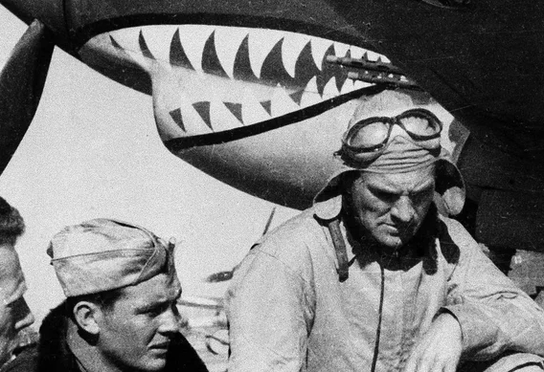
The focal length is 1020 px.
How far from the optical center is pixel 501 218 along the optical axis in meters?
4.99

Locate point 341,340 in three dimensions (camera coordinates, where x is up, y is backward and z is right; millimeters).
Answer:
(-447, -2907, 199)

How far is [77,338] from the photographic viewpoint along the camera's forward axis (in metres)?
2.63

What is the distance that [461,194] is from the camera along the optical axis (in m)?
3.07

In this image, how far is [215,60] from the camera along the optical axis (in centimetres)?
599

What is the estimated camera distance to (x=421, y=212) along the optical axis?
2.83 metres

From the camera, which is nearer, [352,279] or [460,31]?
[352,279]

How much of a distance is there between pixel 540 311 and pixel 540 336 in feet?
0.28

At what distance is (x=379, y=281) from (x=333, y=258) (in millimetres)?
150

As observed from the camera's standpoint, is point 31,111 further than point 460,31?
Yes

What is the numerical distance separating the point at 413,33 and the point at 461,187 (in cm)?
129

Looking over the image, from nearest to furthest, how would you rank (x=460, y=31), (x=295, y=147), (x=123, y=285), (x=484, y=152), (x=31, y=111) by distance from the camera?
(x=123, y=285) → (x=460, y=31) → (x=484, y=152) → (x=295, y=147) → (x=31, y=111)

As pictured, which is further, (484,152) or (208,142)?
(208,142)

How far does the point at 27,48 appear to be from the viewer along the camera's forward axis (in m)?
7.12

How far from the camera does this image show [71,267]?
266cm

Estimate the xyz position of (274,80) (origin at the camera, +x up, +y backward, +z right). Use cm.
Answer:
(59, -582, 2)

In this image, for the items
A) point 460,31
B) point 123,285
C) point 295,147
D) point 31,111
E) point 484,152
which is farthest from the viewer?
point 31,111

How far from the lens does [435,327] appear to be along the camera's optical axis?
266 cm

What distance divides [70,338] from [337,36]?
3.27m

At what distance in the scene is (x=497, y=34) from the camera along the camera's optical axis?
13.1 ft

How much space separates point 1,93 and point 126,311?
5.12m

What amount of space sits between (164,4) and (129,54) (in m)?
0.45

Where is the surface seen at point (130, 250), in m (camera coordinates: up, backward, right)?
(-0.17, -2.65, -0.36)
